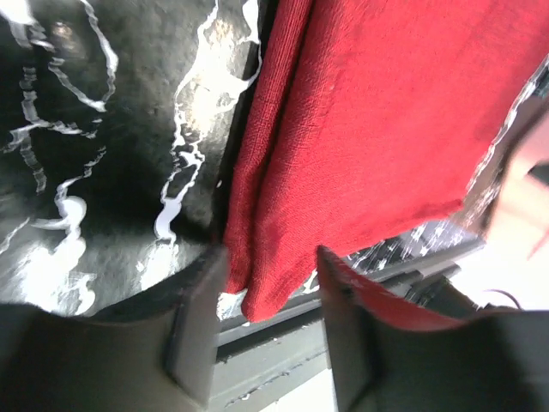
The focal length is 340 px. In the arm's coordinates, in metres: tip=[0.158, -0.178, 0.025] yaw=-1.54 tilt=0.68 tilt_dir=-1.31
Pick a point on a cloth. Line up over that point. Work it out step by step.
Cloth: at (383, 98)
Where the gripper would land: (271, 252)
Error right in the picture ≈ 0.079 m
Error up in the picture ≈ 0.047 m
Picture right, in the arm's axes = (cos(yaw), sin(yaw)) = (cos(-1.54), sin(-1.54)) = (0.031, -1.000)
Picture up, in the arm's axes = (-sin(yaw), cos(yaw)) = (1.000, 0.031)
Move = error right × picture right + error up × picture up = 0.079 × (0.031, -1.000) + 0.047 × (1.000, 0.031) = (0.049, -0.078) m
Goal = tip + move = (0.158, -0.178) + (0.049, -0.078) = (0.207, -0.256) m
Length of the move = √(0.049² + (-0.078)²) = 0.092 m
Lined up before the move (within 0.02 m)? 0.092 ≥ 0.02, so no
